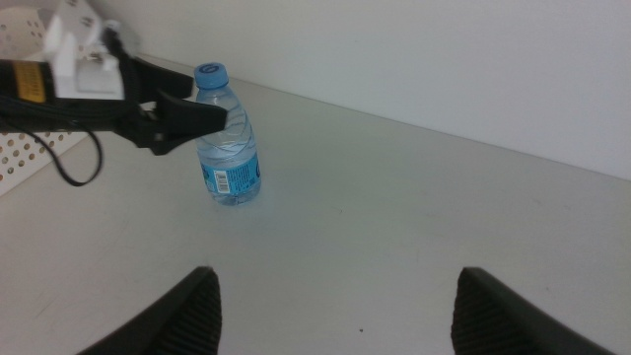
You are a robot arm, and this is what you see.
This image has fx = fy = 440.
Hey, quick question: would the blue cap @ column 211, row 74 be narrow enough for the gripper if the fingers open to 5cm? Yes or no?
yes
To get to the blue cap @ column 211, row 74, what vertical direction in the photo does the bottle need to move in?
up
Which way should someone move the blue cap @ column 211, row 74 so it appears centred left-to-right in the photo, with the camera unchanged?
right
